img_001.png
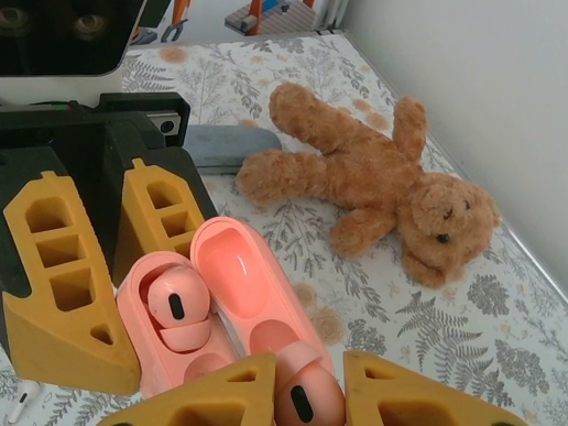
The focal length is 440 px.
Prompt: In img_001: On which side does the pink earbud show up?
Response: Left.

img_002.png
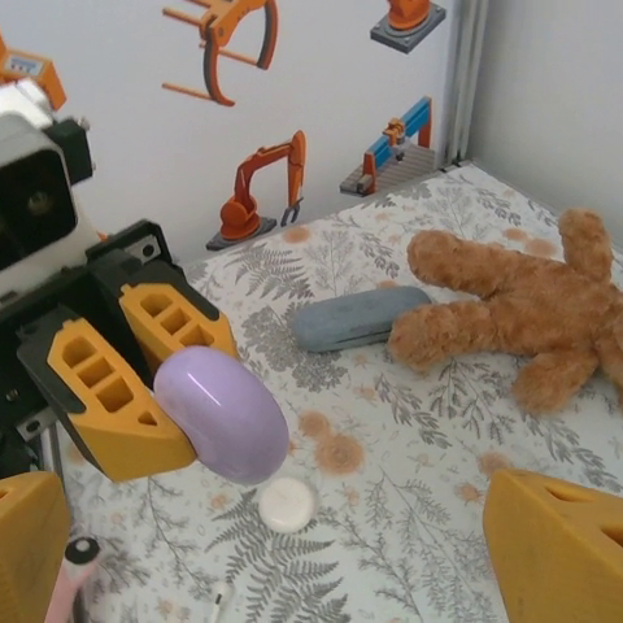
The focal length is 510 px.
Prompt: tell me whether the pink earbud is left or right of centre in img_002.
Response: Left.

